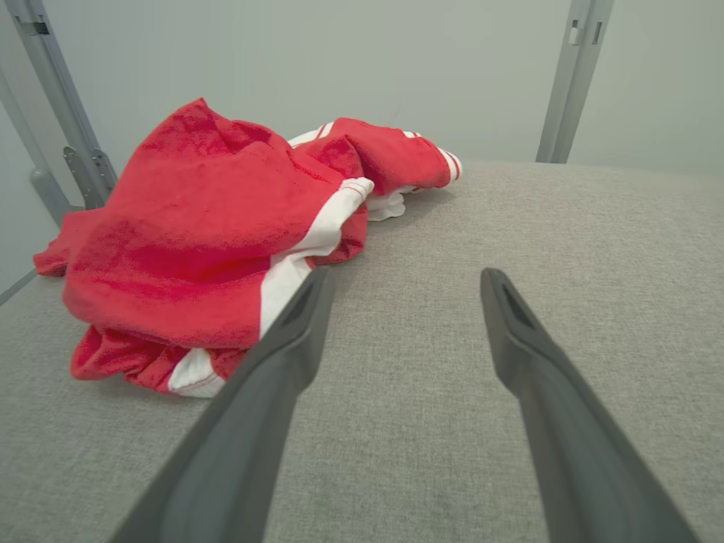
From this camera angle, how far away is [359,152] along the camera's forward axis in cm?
25.2

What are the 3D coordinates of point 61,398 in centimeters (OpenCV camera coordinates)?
(-15.6, 6.6, 20.1)

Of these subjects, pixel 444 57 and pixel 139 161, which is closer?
pixel 139 161

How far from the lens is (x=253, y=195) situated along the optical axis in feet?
0.684

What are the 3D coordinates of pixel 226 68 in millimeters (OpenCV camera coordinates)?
(-234, -353, 644)

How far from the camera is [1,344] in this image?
237 millimetres

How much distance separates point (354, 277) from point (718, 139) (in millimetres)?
864

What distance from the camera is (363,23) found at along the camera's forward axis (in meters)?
0.578

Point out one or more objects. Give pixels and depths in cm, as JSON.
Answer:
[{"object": "garment", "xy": [214, 225], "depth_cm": 19.5}]

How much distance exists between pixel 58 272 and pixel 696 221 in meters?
0.517

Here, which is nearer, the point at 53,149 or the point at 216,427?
the point at 216,427

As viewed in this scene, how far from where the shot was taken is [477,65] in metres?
0.605

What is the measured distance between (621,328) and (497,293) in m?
0.163

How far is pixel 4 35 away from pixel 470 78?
2.663 ft

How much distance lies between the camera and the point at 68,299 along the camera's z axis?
0.179m

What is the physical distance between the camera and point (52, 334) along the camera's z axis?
0.776ft

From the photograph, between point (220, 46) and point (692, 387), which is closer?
point (692, 387)

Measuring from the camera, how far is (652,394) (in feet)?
0.570
